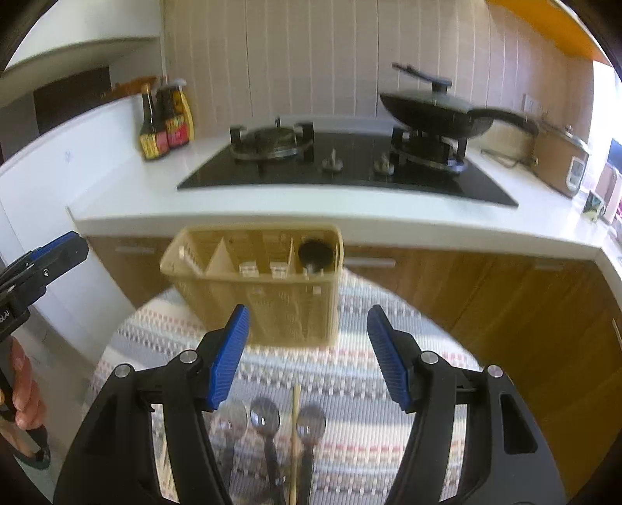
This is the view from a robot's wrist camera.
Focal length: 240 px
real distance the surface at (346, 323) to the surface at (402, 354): 0.25m.
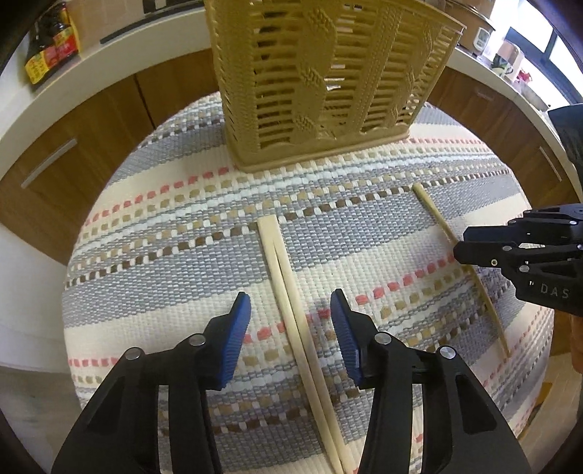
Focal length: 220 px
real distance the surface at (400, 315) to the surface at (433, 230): 0.08m.
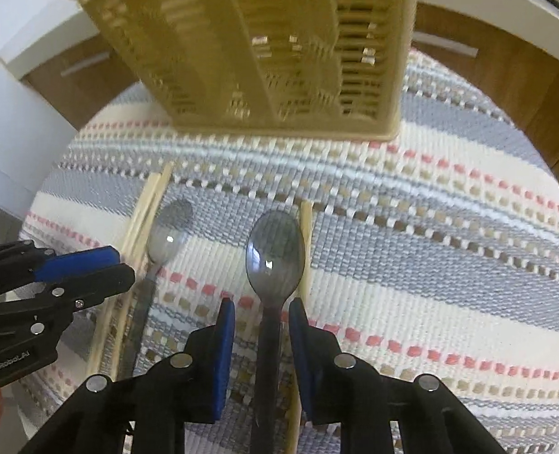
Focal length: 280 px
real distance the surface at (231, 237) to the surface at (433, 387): 0.14m.
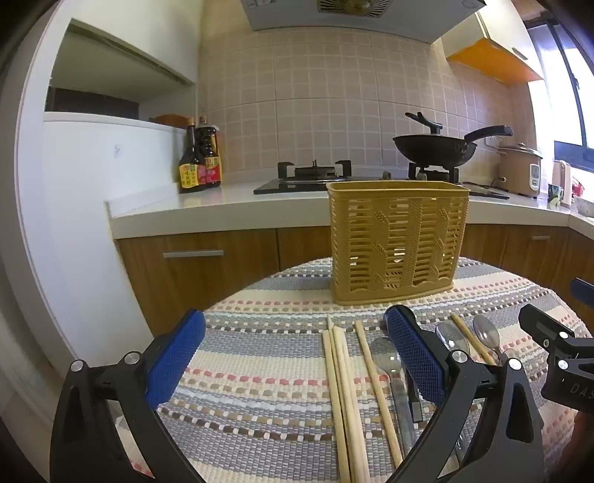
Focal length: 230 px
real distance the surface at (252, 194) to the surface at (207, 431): 0.42m.
